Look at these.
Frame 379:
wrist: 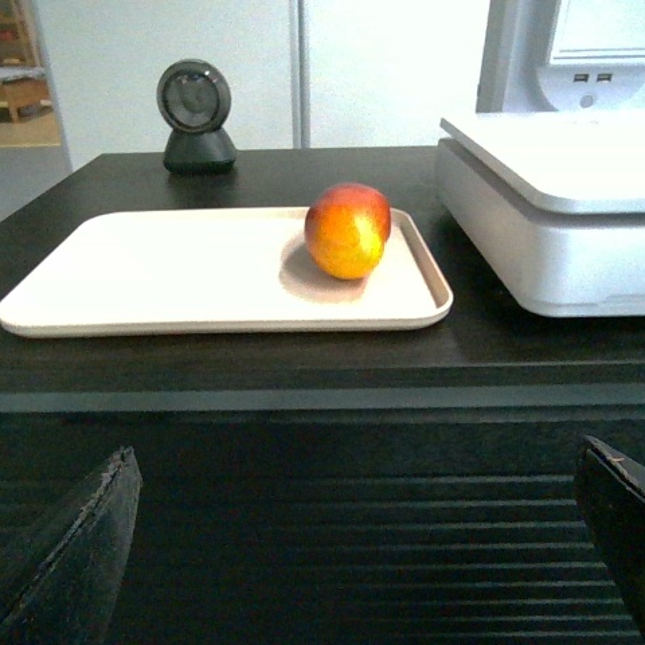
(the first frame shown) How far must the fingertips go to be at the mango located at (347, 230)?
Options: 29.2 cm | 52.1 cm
29.2 cm
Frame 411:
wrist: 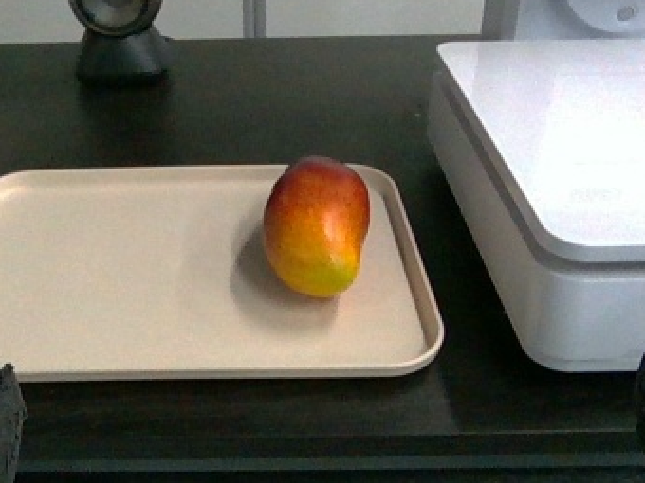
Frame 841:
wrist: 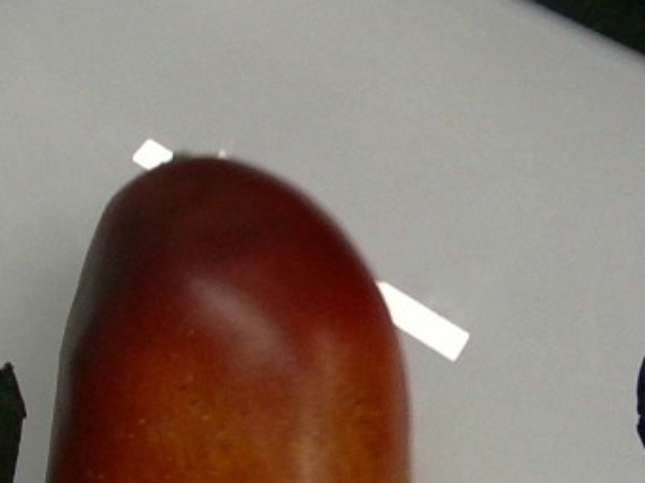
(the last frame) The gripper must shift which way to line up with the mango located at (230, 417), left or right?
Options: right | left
left
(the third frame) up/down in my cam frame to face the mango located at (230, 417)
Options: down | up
down
